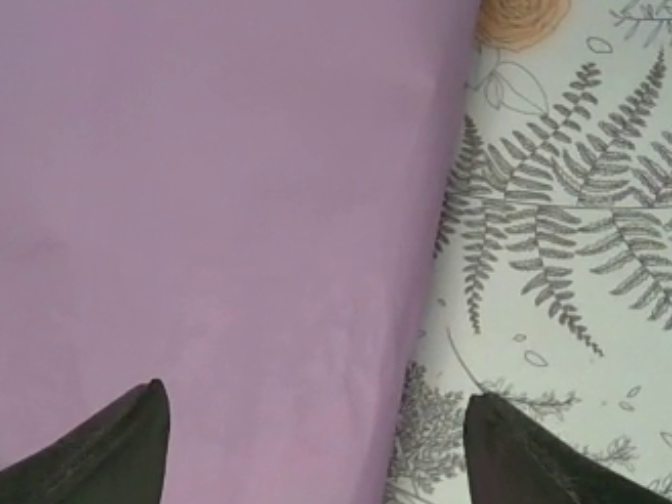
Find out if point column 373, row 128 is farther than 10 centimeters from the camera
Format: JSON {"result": true}
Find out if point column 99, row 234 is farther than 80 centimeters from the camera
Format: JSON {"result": false}
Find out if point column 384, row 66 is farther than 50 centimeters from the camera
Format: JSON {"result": false}
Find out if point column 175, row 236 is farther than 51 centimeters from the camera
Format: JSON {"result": false}
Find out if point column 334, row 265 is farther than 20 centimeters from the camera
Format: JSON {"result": true}
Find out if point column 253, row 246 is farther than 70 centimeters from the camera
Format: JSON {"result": false}
